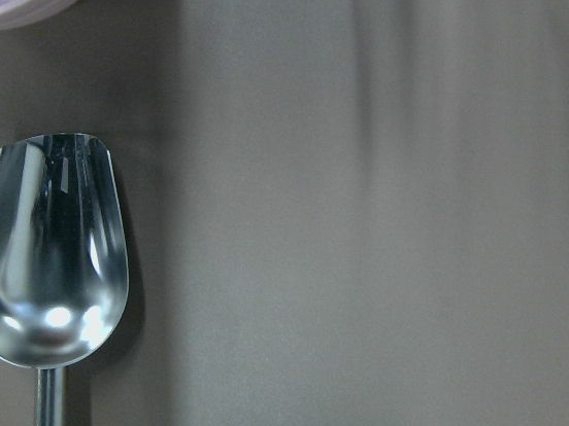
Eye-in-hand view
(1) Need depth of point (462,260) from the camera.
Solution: Approximately 0.342 m
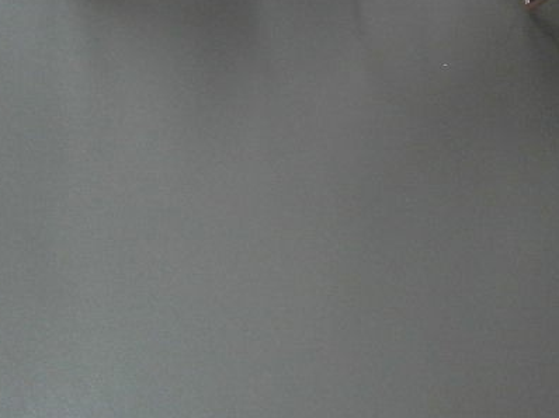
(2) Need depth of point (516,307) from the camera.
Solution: Approximately 0.365 m
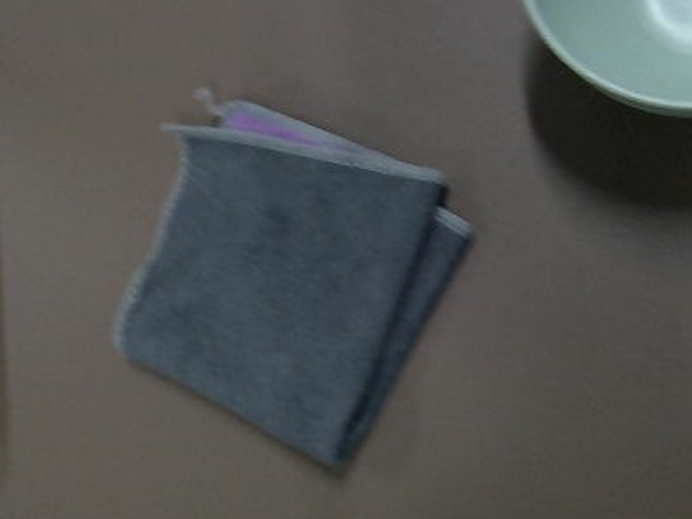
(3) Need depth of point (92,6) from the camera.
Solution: Approximately 0.431 m
